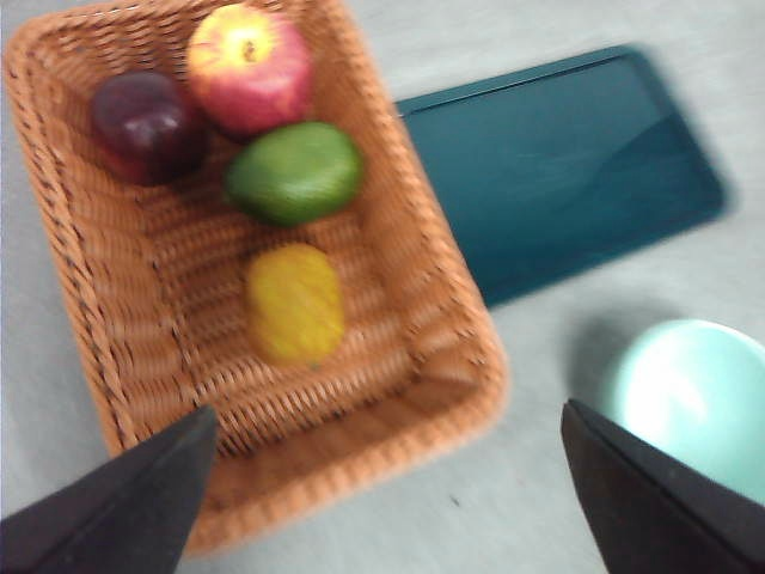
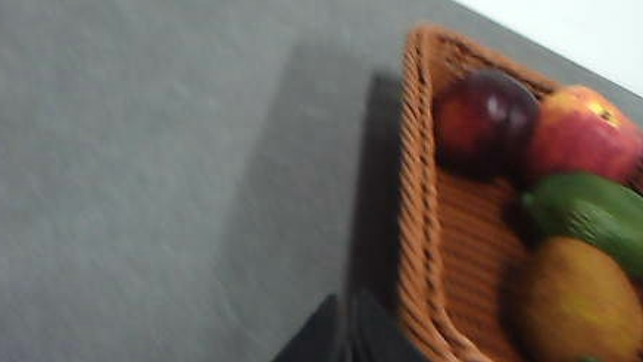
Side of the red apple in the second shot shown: right.
